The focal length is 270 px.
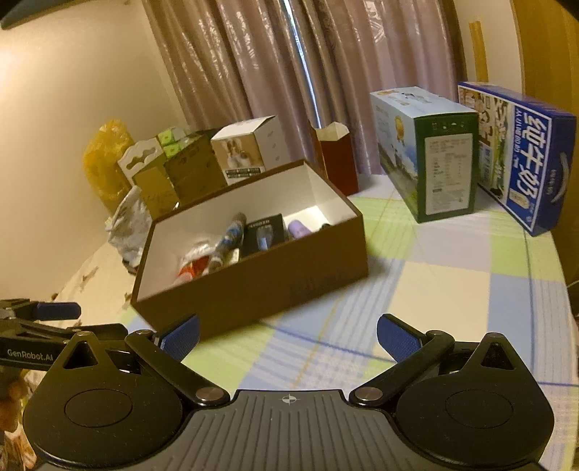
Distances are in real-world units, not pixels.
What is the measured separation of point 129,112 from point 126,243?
3.384ft

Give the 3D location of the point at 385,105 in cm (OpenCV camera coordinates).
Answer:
(19.2, -28.7, 46.1)

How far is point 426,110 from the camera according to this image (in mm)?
356

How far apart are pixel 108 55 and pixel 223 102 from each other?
95.1 cm

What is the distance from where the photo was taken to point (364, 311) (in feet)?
1.209

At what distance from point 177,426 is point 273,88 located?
1682 millimetres

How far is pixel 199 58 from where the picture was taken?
141.7 cm

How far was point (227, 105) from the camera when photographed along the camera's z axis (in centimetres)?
156.3

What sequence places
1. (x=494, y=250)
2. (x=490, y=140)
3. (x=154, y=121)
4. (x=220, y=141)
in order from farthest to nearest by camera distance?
1. (x=154, y=121)
2. (x=220, y=141)
3. (x=490, y=140)
4. (x=494, y=250)

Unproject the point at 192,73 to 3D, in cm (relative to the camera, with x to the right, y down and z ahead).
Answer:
(-67.8, -124.6, 152.3)

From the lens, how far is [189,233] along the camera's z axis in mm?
557

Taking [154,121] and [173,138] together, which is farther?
[154,121]

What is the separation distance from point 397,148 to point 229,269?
0.389 meters

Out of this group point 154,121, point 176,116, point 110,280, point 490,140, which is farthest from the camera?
point 176,116

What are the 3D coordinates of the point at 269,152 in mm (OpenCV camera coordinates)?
(-49, -237, 628)

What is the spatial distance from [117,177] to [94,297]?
704mm

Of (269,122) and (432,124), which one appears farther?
(269,122)

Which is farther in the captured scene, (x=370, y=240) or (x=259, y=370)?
(x=370, y=240)

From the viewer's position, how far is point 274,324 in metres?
0.397

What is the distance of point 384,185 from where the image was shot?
0.596 metres

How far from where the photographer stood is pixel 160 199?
48.46 inches

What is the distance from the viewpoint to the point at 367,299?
0.383 m

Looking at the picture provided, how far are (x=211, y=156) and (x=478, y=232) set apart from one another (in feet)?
4.557
